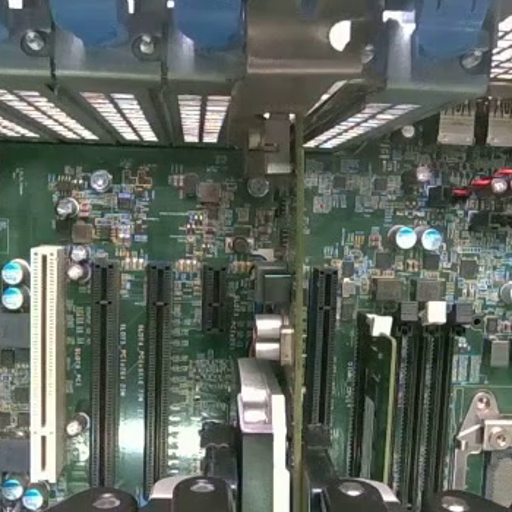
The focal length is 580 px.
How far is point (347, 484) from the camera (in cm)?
10.9
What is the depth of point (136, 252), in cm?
21.8
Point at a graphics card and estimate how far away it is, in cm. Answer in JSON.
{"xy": [259, 461], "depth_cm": 13.0}
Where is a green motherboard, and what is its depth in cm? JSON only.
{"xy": [196, 224], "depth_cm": 21.9}
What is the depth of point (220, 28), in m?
0.10
